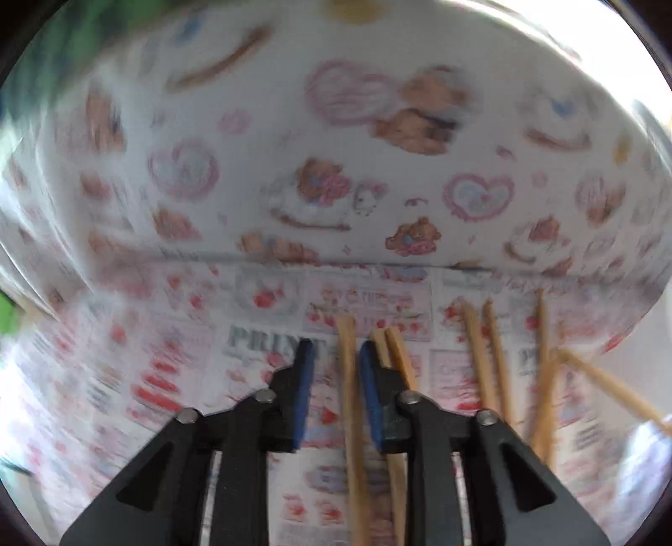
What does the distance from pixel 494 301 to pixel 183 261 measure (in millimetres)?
211

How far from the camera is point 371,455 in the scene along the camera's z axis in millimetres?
104

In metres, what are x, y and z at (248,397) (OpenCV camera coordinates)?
(-0.029, 0.039, 0.077)

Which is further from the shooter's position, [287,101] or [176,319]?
[176,319]

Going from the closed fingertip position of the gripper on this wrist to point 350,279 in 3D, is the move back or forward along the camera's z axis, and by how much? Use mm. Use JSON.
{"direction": "forward", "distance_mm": 21}

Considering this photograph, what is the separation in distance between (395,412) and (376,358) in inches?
1.25

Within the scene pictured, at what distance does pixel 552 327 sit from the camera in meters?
0.136

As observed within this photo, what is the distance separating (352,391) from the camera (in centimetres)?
11.9

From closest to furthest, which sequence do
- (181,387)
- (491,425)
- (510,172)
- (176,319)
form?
(491,425)
(510,172)
(181,387)
(176,319)

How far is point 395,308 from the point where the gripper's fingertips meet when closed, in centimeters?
4.2

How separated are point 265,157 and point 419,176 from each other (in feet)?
0.204

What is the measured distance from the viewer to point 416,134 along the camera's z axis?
78 mm

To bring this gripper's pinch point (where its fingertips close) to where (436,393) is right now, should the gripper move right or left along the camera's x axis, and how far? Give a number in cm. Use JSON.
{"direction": "right", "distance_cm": 5.4}

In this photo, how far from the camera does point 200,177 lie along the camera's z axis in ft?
0.313

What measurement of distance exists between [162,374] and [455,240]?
18.5cm

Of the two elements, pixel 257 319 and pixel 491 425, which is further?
pixel 257 319

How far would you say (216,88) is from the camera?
0.061 meters

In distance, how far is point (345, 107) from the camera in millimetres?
71

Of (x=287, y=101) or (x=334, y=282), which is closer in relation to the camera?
(x=287, y=101)

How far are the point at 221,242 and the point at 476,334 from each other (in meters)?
0.160

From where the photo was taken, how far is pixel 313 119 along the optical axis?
75 mm

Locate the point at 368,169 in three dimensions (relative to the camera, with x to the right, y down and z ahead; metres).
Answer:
(0.013, -0.044, 0.094)

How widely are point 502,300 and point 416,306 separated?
6.4 centimetres

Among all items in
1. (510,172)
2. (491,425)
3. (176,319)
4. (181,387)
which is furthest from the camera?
(176,319)

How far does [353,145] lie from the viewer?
3.35 inches

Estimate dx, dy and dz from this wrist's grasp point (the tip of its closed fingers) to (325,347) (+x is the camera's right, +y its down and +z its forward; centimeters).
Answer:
(-0.5, 0.0, 0.3)

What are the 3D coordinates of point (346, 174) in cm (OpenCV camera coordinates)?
(0.5, -4.3, 9.7)
